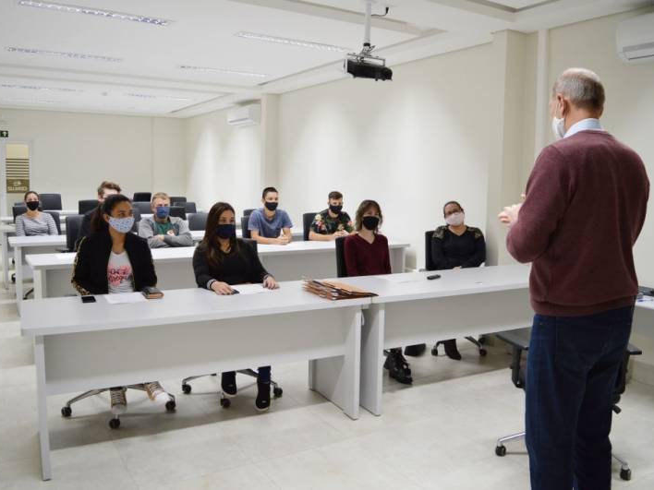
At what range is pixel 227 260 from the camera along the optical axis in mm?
3935

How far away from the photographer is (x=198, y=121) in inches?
524

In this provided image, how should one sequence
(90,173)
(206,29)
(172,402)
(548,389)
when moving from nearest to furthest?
(548,389) → (172,402) → (206,29) → (90,173)

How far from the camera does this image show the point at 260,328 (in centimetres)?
352

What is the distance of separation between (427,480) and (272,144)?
285 inches

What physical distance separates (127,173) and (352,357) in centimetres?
1126

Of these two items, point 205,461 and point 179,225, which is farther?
point 179,225

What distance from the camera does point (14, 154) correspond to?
41.7ft

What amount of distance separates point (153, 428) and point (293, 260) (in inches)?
116

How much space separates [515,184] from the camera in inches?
219

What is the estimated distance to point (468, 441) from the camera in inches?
136

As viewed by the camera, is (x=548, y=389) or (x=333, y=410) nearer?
(x=548, y=389)

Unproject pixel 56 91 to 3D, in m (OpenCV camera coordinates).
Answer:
(-4.47, -2.54, 10.18)

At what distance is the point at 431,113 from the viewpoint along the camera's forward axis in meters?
6.47

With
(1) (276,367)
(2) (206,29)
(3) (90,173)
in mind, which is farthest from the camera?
(3) (90,173)

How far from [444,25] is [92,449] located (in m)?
4.18

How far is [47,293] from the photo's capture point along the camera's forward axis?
5121mm

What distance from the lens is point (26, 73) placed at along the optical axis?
823 centimetres

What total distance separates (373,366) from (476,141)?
3008 mm

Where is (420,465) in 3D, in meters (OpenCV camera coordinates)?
(0.49, 1.15, 3.15)

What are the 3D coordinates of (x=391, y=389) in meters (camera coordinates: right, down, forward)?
(0.45, 1.02, 4.28)

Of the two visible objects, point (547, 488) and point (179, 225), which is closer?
point (547, 488)

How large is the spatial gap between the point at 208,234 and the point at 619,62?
11.1ft
